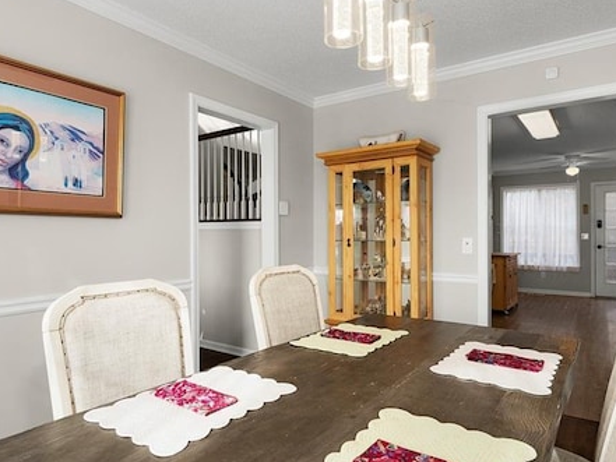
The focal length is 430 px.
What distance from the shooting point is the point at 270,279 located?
1973 mm

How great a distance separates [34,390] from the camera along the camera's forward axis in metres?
2.01

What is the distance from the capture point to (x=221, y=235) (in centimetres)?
420

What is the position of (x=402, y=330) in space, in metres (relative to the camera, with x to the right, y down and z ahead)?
(0.43, 0.45, 1.94)

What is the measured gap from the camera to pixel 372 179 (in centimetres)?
348

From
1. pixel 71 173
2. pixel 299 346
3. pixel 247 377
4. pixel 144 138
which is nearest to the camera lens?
pixel 247 377

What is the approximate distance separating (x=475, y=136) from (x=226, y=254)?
2438 millimetres

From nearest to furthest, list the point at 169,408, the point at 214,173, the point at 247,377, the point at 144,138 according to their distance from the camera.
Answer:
1. the point at 169,408
2. the point at 247,377
3. the point at 144,138
4. the point at 214,173

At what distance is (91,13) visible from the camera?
7.53ft

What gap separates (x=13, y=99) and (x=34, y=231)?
0.61 m

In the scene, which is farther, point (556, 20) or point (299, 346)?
point (556, 20)

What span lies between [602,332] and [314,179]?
4.06m

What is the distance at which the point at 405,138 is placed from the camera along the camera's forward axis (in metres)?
3.51

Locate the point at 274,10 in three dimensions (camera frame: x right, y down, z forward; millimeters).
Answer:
(-193, -1258, 2446)

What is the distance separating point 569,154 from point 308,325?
657 centimetres

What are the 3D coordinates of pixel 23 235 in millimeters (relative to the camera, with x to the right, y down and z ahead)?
(-1347, 21, 1980)

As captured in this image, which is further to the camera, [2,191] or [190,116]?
[190,116]

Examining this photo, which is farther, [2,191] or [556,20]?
[556,20]

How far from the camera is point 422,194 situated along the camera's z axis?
328cm

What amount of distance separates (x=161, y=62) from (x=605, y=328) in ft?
19.3

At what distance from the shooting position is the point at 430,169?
338cm

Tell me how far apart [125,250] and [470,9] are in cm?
240

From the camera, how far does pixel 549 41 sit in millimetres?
2866
